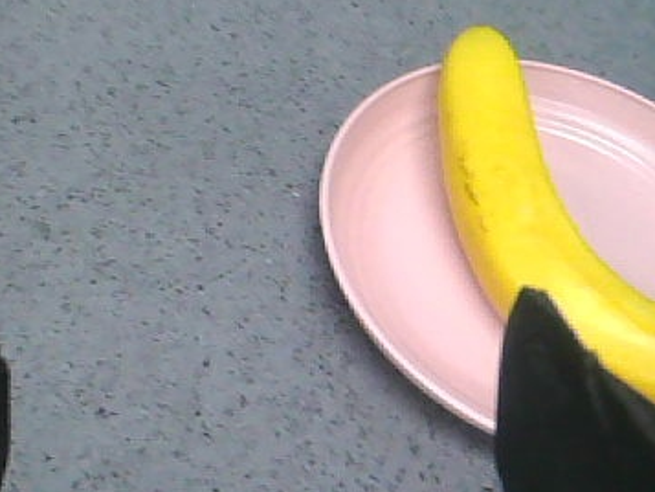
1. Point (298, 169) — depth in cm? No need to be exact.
~39 centimeters
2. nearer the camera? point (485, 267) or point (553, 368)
Point (553, 368)
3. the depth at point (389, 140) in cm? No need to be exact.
~40 centimeters
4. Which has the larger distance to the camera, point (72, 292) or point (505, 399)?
Point (72, 292)
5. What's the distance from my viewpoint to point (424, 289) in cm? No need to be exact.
~36 centimeters
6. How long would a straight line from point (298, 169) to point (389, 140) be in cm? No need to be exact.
~4 centimeters
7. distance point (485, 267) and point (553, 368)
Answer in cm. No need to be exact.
~24 centimeters
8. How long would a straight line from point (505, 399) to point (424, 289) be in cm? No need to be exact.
~24 centimeters
